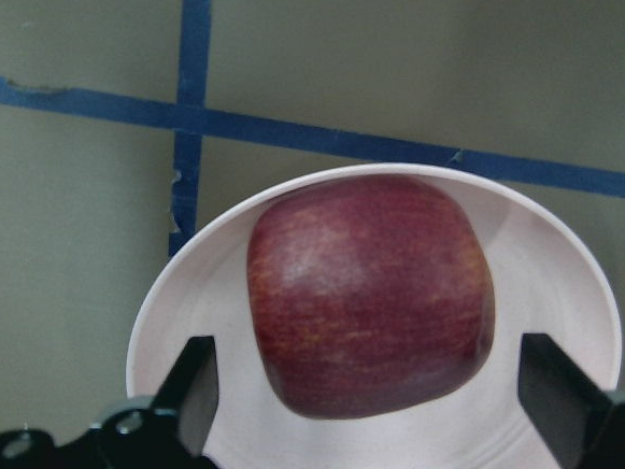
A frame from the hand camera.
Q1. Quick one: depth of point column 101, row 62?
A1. 17cm

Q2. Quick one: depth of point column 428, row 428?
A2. 24cm

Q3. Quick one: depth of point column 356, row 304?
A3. 13cm

